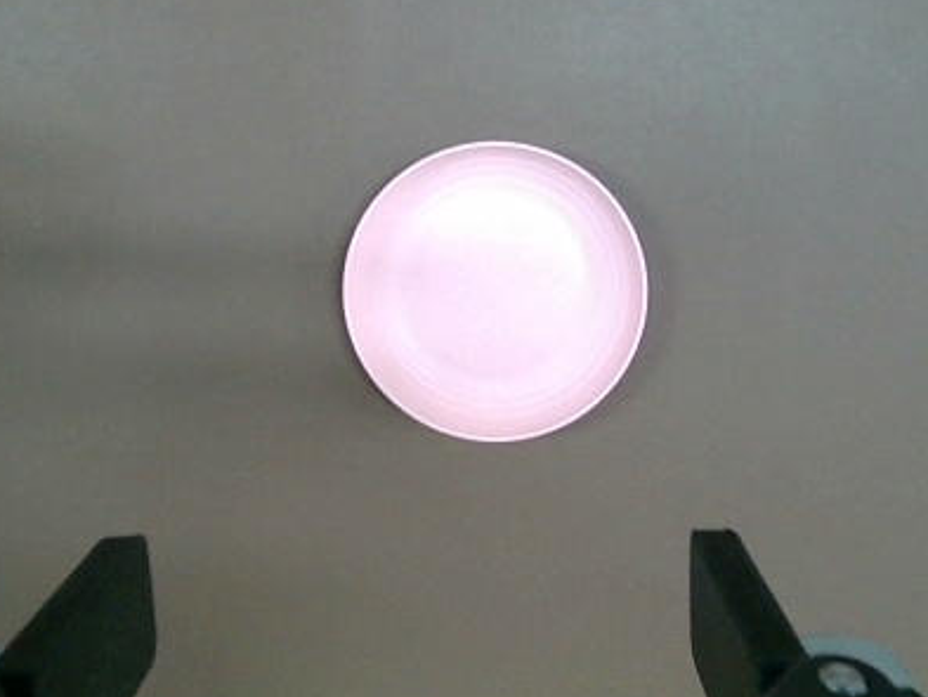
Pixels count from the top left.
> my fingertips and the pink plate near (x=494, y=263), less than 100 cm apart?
yes
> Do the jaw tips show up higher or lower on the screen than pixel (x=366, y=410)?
lower
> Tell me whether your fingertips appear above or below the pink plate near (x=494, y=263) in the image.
below
